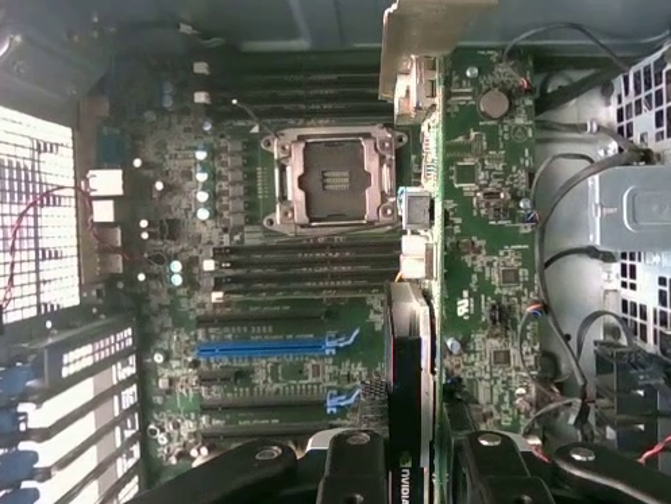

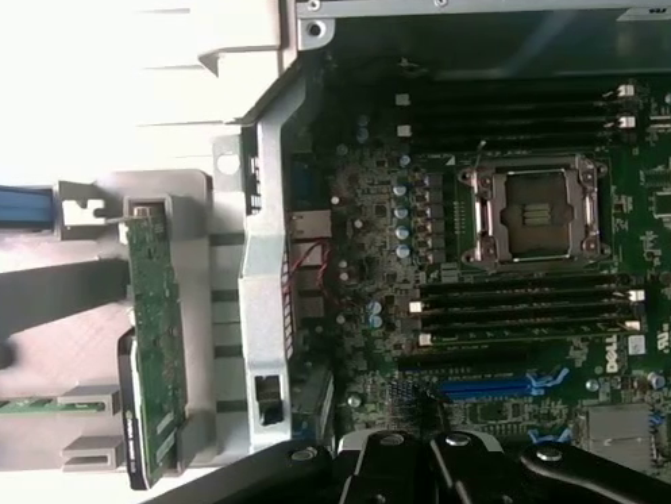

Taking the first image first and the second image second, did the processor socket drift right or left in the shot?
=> Right
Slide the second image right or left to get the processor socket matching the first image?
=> Left
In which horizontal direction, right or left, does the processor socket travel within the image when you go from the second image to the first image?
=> Left
